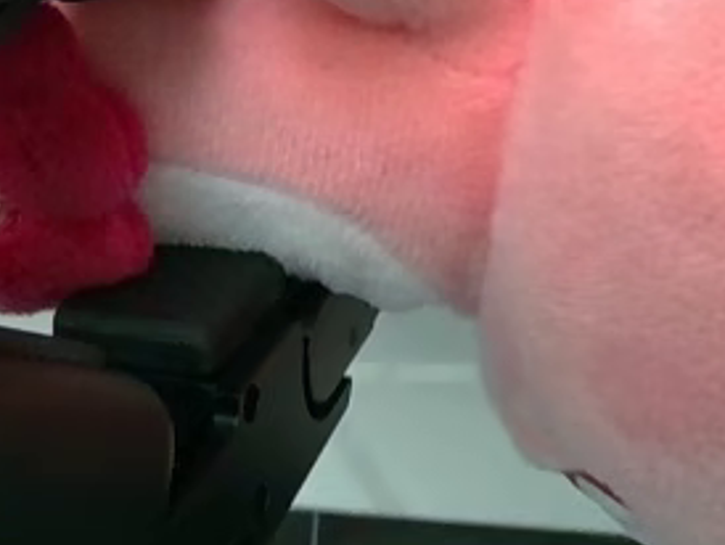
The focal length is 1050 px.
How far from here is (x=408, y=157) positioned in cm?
9.7

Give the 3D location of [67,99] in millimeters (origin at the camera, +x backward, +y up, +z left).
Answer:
(-93, 16, 27)

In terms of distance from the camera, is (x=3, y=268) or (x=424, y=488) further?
(x=424, y=488)

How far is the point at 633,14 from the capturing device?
91 mm

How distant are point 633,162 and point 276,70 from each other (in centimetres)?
3.2

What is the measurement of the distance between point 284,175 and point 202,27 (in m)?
0.016

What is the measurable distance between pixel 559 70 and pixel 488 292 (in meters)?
0.021

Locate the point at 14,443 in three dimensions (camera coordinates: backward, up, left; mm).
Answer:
(-72, -12, 24)

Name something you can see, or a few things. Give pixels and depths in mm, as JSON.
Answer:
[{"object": "doll", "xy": [723, 212], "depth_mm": 84}]

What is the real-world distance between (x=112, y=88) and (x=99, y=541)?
0.044m

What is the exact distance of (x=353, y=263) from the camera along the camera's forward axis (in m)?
0.103

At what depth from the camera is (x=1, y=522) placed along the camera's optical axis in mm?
72

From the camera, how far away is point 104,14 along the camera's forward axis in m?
0.099

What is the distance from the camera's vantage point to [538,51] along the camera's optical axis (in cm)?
9.6

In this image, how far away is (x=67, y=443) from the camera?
0.076 m

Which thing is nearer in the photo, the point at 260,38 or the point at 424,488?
the point at 260,38

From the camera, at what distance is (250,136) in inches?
3.87
